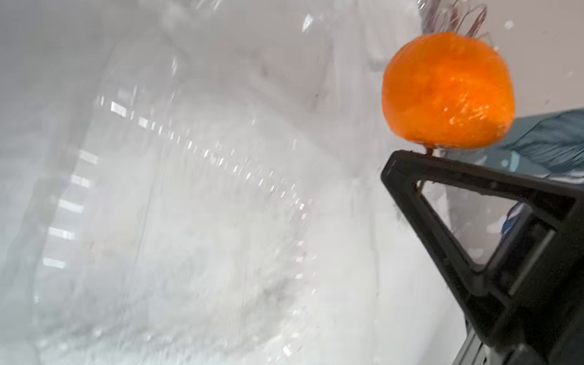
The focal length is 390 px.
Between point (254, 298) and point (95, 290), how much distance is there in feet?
0.336

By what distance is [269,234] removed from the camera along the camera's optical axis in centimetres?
29.6

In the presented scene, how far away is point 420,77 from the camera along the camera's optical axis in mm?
143

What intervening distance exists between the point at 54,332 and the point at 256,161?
0.476 ft

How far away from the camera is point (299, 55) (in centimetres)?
33.6

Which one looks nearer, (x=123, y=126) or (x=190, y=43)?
(x=123, y=126)

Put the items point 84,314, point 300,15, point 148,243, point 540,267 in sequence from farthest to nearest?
1. point 300,15
2. point 148,243
3. point 84,314
4. point 540,267

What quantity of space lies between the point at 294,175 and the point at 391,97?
6.84 inches

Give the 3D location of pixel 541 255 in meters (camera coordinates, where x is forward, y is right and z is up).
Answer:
(0.124, 0.087, -0.024)

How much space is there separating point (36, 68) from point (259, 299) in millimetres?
179

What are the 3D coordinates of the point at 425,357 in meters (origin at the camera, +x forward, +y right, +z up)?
(0.471, 0.167, -0.201)

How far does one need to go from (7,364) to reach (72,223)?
5.7 centimetres

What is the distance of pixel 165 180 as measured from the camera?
24.0 centimetres

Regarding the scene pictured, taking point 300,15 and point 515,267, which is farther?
point 300,15

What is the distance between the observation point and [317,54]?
355mm

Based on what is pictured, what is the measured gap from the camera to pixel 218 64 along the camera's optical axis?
273mm

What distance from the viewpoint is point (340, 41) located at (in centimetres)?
38.5

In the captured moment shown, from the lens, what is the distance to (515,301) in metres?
0.129

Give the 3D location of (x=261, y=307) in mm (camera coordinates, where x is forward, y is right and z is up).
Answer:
(285, -19, -82)

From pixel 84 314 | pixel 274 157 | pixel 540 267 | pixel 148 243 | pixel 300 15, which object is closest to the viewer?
pixel 540 267

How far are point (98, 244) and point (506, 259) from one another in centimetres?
18.9

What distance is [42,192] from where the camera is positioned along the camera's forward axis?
19.7 cm

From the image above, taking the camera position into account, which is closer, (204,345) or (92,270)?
(92,270)
